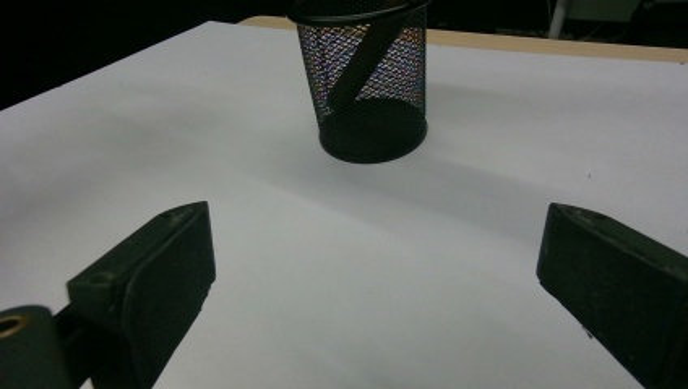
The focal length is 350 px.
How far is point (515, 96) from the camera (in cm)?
28.4
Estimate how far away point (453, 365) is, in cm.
14.4
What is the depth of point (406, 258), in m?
0.185
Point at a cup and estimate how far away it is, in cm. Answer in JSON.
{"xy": [367, 80], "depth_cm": 20.6}
